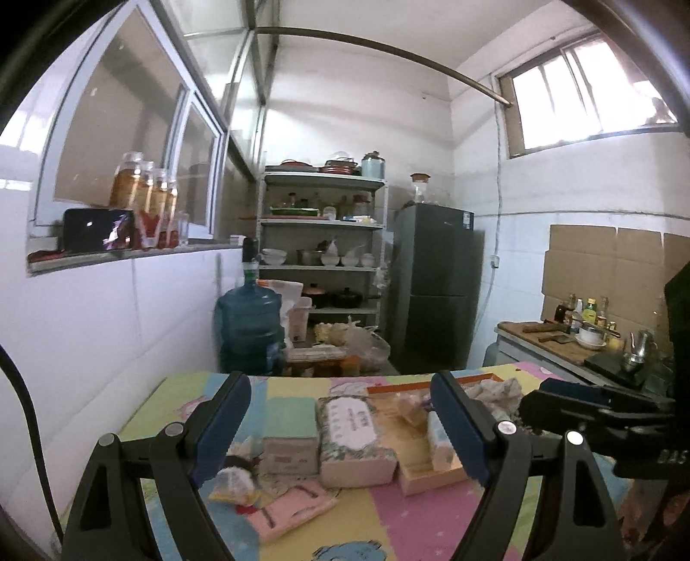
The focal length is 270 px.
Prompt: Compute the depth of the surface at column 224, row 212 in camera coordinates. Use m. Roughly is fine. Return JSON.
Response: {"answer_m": 1.4}

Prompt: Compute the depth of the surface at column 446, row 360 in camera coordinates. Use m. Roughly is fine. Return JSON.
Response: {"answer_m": 2.3}

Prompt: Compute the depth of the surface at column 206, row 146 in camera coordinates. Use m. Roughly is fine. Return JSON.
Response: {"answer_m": 0.9}

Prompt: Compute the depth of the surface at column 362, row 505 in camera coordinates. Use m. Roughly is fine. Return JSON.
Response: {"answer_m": 0.2}

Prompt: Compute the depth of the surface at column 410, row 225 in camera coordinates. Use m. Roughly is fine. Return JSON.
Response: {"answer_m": 2.0}

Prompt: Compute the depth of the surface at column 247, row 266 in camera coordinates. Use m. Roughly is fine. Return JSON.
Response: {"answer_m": 1.0}

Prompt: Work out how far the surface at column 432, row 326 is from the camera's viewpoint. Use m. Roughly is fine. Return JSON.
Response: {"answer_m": 2.1}

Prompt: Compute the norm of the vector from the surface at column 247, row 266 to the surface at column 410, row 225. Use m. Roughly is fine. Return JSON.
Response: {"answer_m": 1.4}

